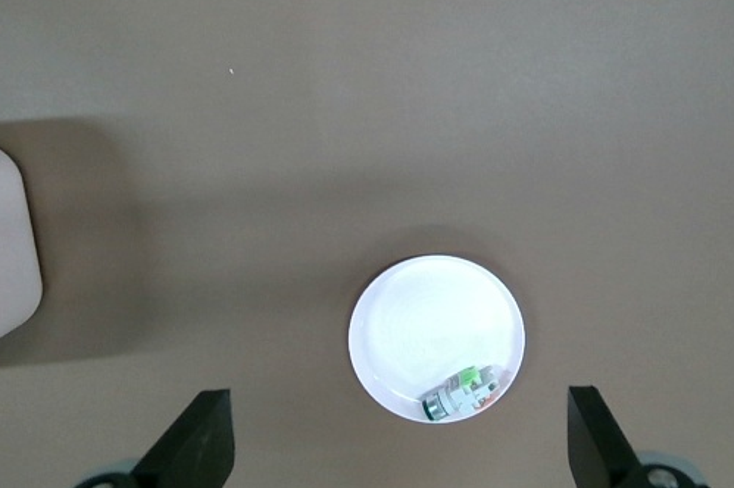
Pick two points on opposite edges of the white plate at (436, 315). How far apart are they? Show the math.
Real size ≈ 18.3 cm
Opposite edges: (352, 358), (519, 312)
Size in pixels = √((519 - 352)² + (358 - 312)²) = 173 px
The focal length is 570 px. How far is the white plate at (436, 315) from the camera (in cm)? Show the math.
Depth = focal length × real size / size in pixels = 570 × 18.3 / 173 = 60.3 cm
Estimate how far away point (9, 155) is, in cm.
58.3
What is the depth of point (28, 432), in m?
0.62
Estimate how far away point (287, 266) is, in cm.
60.2
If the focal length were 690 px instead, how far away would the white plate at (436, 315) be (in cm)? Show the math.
Depth = focal length × real size / size in pixels = 690 × 18.3 / 173 = 73.0 cm
